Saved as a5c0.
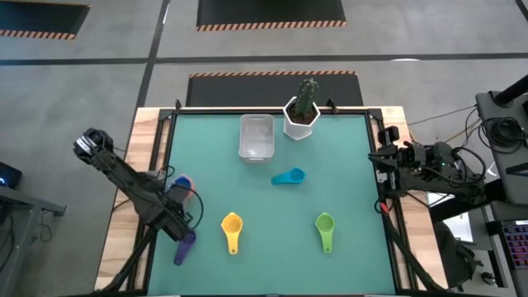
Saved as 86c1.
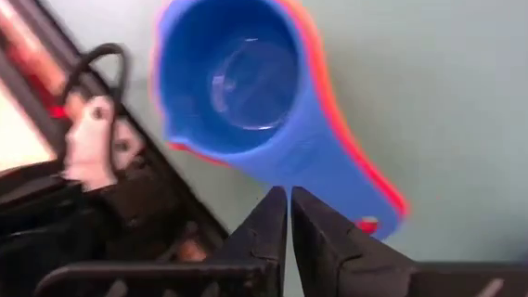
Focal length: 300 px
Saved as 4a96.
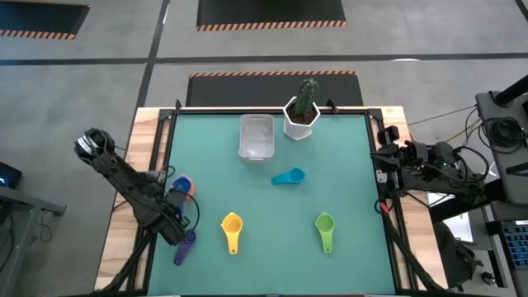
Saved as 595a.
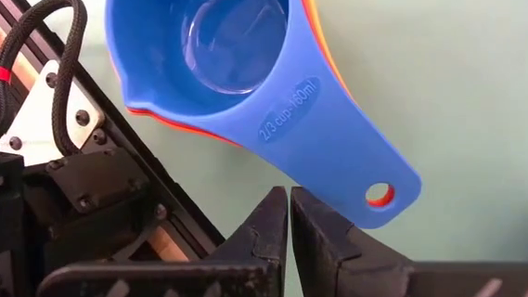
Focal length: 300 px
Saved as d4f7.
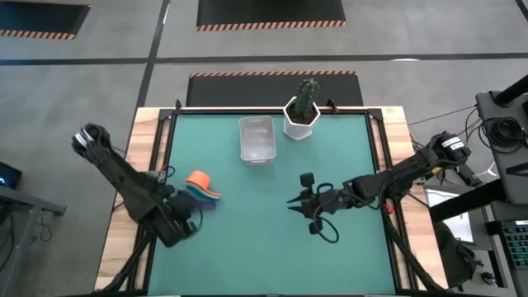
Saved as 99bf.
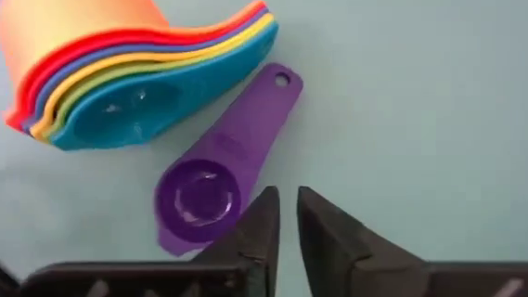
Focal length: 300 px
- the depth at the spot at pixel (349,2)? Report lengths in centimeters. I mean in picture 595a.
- The camera depth at the spot at pixel (349,2) is 13.7 centimetres.
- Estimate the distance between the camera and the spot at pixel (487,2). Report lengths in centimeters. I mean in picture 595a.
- The spot at pixel (487,2) appears at a camera distance of 12.1 centimetres.
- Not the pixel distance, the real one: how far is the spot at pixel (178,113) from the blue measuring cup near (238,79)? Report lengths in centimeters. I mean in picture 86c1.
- The estimated distance from the blue measuring cup near (238,79) to the spot at pixel (178,113) is 4.6 centimetres.
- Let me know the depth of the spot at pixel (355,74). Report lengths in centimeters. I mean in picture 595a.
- The spot at pixel (355,74) is at a depth of 14.0 centimetres.
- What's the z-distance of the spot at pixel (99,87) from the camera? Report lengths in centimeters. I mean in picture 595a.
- In camera coordinates, the spot at pixel (99,87) has a depth of 17.5 centimetres.
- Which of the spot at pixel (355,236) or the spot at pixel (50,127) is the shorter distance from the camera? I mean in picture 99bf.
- The nearer to the camera, of the spot at pixel (355,236) and the spot at pixel (50,127), is the spot at pixel (355,236).
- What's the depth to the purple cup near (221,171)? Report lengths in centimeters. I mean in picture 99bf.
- The purple cup near (221,171) lies at roughly 19.3 centimetres from the camera.
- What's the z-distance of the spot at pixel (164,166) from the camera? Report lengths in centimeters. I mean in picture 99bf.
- Judging by eye, the spot at pixel (164,166) is 19.9 centimetres from the camera.
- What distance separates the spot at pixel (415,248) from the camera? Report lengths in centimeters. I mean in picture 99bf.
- The spot at pixel (415,248) sits 19.5 centimetres from the camera.
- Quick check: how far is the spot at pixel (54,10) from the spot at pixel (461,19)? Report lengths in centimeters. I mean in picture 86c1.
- In the real scene, the spot at pixel (54,10) and the spot at pixel (461,19) are separated by 27.1 centimetres, point to point.
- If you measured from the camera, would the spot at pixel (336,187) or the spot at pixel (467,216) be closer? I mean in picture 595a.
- In the comparison between the spot at pixel (336,187) and the spot at pixel (467,216), the closer to the camera is the spot at pixel (336,187).
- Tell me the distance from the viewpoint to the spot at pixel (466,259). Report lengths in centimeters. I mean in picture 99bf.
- The spot at pixel (466,259) is at a depth of 19.5 centimetres.
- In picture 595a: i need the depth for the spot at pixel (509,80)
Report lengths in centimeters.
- The camera sees the spot at pixel (509,80) at a depth of 12.3 centimetres.
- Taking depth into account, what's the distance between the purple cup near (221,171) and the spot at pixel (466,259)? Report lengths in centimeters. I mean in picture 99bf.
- From the purple cup near (221,171) to the spot at pixel (466,259) it is 16.9 centimetres.
